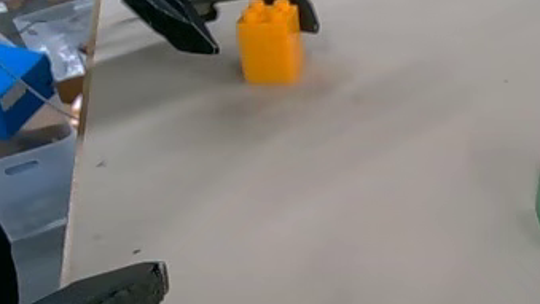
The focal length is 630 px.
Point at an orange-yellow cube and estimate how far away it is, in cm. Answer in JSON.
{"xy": [270, 26], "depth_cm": 35.7}
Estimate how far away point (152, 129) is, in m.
0.35
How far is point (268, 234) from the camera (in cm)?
26.5
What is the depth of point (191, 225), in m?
0.28
